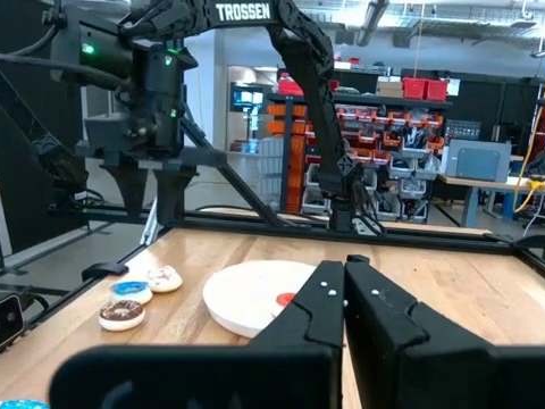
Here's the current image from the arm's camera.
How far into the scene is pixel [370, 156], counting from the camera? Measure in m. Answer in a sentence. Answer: The estimated depth of pixel [370, 156] from the camera is 2.37 metres.
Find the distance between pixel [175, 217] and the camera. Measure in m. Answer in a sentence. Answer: The camera sees pixel [175, 217] at a depth of 0.82 metres.
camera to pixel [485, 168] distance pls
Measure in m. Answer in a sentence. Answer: Pixel [485, 168] lies at roughly 2.17 metres from the camera.
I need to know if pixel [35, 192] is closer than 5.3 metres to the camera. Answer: yes
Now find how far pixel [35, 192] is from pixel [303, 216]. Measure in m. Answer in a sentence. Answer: The 3D distance between pixel [303, 216] and pixel [35, 192] comes to 2.49 metres.
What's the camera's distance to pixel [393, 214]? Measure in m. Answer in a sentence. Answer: Measured from the camera, pixel [393, 214] is 2.33 metres away.
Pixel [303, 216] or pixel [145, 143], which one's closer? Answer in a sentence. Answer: Of pixel [145, 143] and pixel [303, 216], the shallower in depth is pixel [145, 143].
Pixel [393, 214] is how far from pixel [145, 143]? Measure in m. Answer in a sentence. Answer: Measured point to point, pixel [145, 143] and pixel [393, 214] are 2.12 metres apart.
